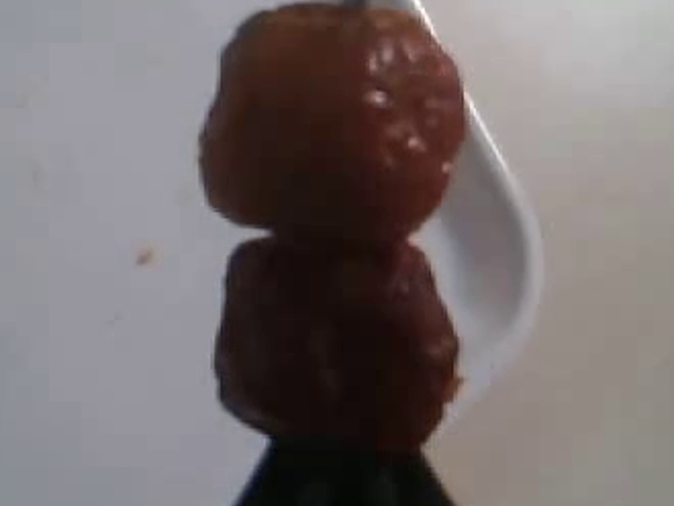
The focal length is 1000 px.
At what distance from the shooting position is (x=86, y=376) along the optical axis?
199 millimetres

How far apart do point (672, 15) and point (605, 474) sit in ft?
0.450

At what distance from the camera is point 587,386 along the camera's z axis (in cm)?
27.7

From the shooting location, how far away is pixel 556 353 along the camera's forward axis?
10.66 inches

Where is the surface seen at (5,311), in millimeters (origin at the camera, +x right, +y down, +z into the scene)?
(-62, 11, 190)

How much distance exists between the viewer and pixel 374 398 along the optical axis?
0.100 metres

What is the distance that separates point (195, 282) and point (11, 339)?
39mm

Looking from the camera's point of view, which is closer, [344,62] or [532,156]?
[344,62]

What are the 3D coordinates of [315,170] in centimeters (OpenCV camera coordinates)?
(-0.2, -0.8, 9.5)

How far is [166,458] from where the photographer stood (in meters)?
0.207

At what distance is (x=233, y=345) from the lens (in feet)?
0.337

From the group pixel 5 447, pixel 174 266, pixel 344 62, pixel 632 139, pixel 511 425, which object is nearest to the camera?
pixel 344 62

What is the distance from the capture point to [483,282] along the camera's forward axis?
0.253 m

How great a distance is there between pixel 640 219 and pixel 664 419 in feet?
0.191

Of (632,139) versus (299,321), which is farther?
(632,139)

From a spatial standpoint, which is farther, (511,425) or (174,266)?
(511,425)

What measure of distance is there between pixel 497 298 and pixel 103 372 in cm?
10.3

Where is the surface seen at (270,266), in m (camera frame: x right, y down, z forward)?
(-0.007, 0.001, 0.101)

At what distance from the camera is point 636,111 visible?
0.291 metres

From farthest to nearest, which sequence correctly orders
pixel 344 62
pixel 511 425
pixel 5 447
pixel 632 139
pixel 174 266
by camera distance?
pixel 632 139 → pixel 511 425 → pixel 174 266 → pixel 5 447 → pixel 344 62

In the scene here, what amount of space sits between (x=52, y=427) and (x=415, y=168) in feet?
0.405

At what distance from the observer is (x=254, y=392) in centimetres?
10.1
